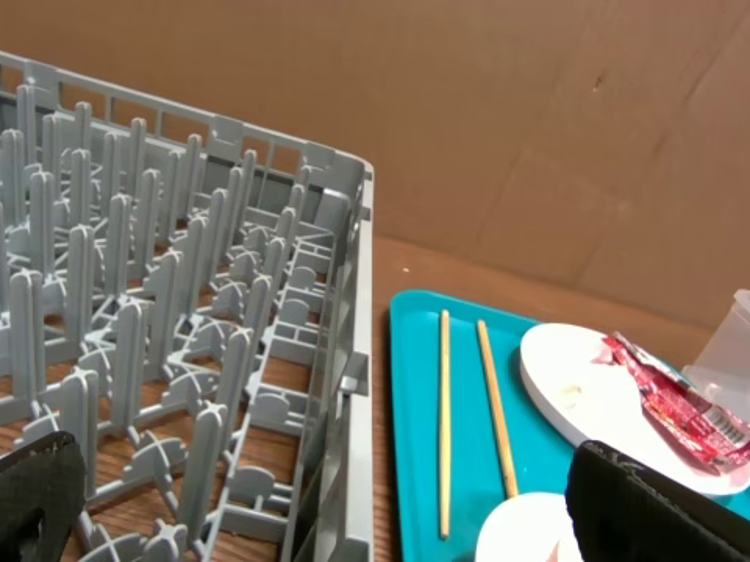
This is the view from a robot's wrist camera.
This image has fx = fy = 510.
Compared with the right side of the image, does the left side show less or more of the crinkled red wrapper?
Answer: Less.
If the arm reached for the image centre instead of the crinkled red wrapper, which way would it need to shift to reach the crinkled red wrapper, right or left?
Answer: Right.
Turning the picture 90 degrees anticlockwise into portrait, which half would hold the teal tray @ (542, 451), the top or bottom?
Answer: Top.
